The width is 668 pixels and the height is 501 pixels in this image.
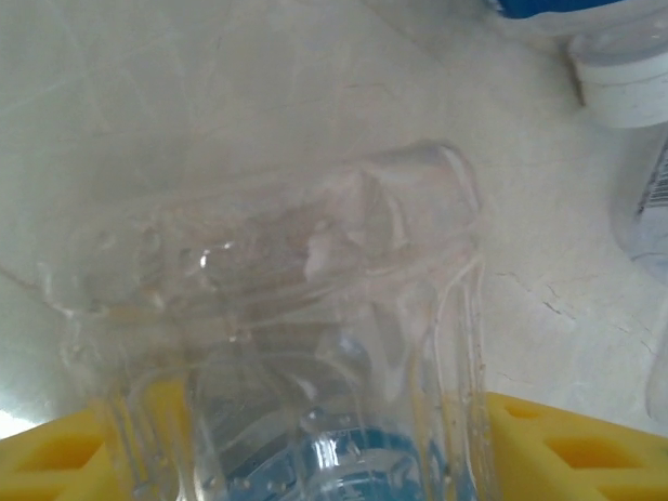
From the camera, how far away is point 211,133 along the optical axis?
9.3 centimetres

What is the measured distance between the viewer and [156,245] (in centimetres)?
9.2

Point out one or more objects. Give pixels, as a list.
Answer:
- blue label (371, 486)

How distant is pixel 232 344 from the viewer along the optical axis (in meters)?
0.098

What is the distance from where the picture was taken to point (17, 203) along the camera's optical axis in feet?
0.268

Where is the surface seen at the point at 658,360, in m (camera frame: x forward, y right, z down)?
(0.165, 0.125, 0.043)

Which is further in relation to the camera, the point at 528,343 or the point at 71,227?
the point at 528,343

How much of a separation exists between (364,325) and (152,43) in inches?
3.18

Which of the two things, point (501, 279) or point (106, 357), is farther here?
point (501, 279)

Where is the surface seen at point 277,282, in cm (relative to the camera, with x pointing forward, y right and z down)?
(10.1, -1.3, 0.8)

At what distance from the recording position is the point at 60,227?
85mm

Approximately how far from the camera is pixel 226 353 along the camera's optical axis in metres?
0.097

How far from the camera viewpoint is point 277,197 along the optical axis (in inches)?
3.96

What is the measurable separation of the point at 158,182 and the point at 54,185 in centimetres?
2.0

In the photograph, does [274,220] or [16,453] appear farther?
[274,220]

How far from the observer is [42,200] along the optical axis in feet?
0.273

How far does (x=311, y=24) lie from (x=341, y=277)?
6.0cm
